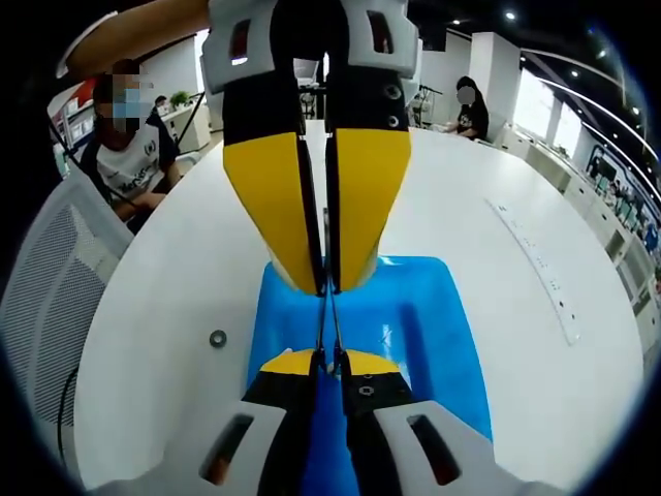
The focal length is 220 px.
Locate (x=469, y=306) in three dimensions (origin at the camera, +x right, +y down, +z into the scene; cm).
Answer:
(12.9, 5.2, 17.3)

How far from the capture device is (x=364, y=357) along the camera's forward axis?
0.302 feet

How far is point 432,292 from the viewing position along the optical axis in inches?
5.69

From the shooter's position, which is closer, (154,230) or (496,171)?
(154,230)

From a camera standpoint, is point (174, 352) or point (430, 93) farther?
point (430, 93)

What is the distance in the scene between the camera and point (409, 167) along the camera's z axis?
366mm

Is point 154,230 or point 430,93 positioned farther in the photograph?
point 430,93

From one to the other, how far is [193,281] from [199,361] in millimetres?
83

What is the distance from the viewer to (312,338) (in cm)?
15.3

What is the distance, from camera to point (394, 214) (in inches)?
10.32

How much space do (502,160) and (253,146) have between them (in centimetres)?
81.0

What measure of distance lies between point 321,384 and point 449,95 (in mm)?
4633

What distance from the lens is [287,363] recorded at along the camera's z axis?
0.284ft

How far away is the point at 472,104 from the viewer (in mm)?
1409

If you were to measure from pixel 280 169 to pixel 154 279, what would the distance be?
0.228m

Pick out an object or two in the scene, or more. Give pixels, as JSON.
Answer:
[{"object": "slim tweezers", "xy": [337, 328]}]

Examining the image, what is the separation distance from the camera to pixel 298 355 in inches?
3.69

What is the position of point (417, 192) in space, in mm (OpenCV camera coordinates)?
(127, -89, 304)
